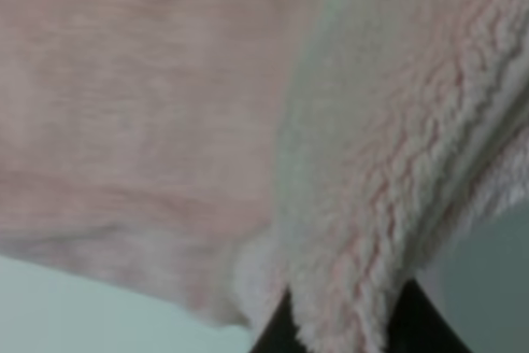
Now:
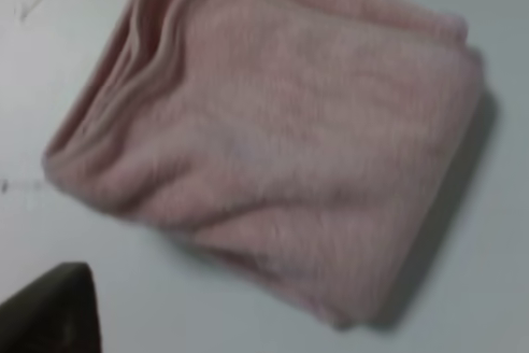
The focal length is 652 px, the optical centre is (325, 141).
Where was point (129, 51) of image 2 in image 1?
out of view
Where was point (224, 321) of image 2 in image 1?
[96, 340]
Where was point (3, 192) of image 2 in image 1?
out of view
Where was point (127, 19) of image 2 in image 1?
out of view
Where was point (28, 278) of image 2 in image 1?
out of view
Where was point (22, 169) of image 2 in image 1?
out of view
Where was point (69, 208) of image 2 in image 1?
out of view
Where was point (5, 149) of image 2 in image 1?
out of view
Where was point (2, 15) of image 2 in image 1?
out of view
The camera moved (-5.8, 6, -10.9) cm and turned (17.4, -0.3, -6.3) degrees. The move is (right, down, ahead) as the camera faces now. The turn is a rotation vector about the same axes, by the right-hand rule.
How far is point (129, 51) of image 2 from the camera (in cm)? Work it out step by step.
Same point in image 1: out of view, so can't triangulate
Depth by eye ≈ 33.7 cm
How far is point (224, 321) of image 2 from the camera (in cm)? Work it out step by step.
Same point in image 1: (96, 340)
Lens distortion: small
Without the rotation = (96, 340) rotated by (-17.4, 0.3, 6.3) degrees = (30, 553)
Disparity in y = 553 - 321 = 232 px
Pixels from centre = 553 - 141 = 412 px
Depth = (focal length · move down - pixels from centre · move ahead) / disparity = (652 · 6 - 412 · (-10.9)) / 232 = (3912 - (-4490.8)) / 232 = 8402.8 / 232 = 36.2 cm
